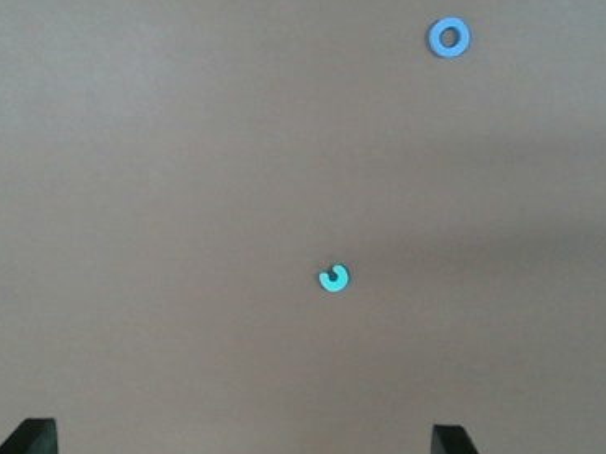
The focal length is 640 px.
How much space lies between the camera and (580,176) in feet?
1.896

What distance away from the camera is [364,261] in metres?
0.587

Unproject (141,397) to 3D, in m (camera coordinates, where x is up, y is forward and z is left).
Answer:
(-0.163, 0.607, 0.155)

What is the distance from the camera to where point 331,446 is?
2.043 feet

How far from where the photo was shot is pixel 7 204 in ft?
1.854

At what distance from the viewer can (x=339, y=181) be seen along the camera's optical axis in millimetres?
571

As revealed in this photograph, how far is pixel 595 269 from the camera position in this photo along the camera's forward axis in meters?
0.596

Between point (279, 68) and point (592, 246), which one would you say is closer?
point (279, 68)

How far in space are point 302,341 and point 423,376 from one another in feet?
0.397

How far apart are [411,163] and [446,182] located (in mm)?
36

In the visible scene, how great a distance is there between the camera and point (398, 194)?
0.575m

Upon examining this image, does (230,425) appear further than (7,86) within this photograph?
Yes

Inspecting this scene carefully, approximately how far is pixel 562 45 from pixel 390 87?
0.505ft

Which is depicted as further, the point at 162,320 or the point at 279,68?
the point at 162,320

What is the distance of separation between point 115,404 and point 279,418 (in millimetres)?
158

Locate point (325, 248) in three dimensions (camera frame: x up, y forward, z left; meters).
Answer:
(-0.019, 0.583, -0.020)

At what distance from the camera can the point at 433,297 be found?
0.596m

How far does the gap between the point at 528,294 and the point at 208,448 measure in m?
0.339

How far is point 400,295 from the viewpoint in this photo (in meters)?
0.595

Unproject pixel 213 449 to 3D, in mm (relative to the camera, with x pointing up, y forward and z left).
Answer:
(-217, 620, 87)

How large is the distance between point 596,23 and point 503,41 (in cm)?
8.2
